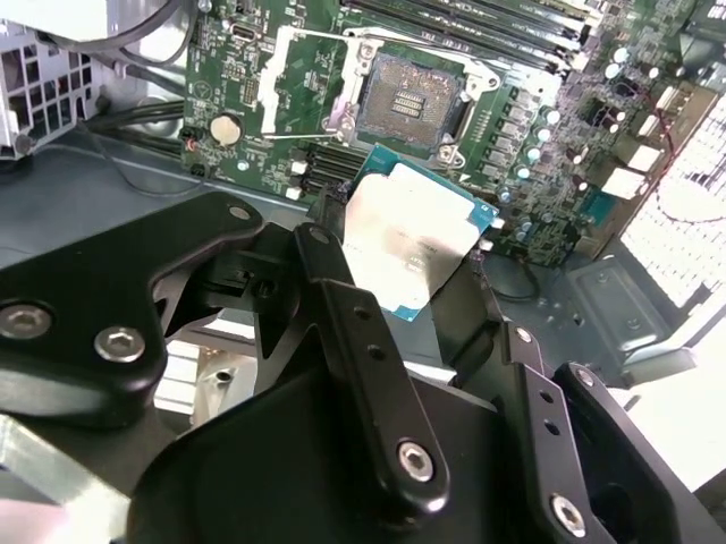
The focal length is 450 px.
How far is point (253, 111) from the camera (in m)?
0.300
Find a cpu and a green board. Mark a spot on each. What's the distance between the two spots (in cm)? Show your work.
Cpu: pixel (410, 220), depth ≈ 14.3 cm
Green board: pixel (546, 170), depth ≈ 31.7 cm
Gap in the image plane ≈ 12.8 cm
Depth gap = 31.7 - 14.3 = 17.4 cm
Total distance = √(gap in the image plane² + depth gap²) = √(12.8² + 17.4²) = 21.6 cm
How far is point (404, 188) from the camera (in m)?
0.142
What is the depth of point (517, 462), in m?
0.076
